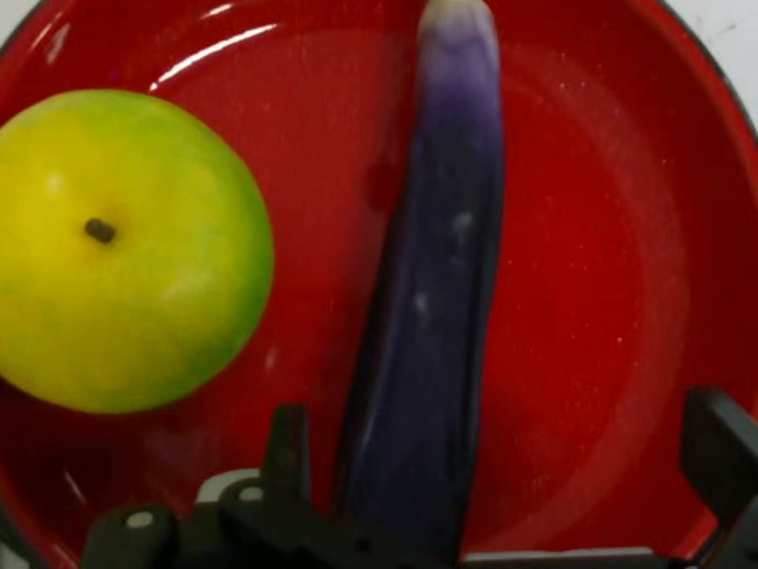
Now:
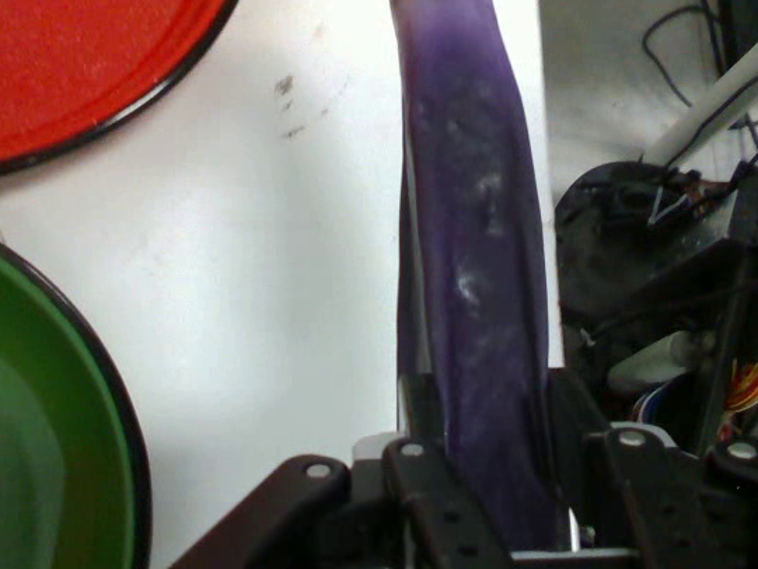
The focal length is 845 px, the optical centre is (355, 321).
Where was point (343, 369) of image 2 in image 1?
out of view
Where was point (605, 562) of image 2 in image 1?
on the gripper
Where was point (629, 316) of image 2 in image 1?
out of view
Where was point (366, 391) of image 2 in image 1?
out of view
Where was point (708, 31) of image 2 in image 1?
out of view
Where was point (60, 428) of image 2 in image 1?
out of view
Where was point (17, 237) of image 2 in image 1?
out of view
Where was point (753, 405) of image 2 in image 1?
out of view
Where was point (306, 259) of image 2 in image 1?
out of view
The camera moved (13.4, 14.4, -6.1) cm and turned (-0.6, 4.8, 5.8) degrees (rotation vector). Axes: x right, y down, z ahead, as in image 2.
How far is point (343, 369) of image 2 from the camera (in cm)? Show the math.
Match in image 1: out of view, so can't triangulate
Depth by eye ≈ 30.9 cm
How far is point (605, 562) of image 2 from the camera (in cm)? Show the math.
Match in image 1: it moves with the camera, so can't triangulate
Depth by eye ≈ 11.6 cm
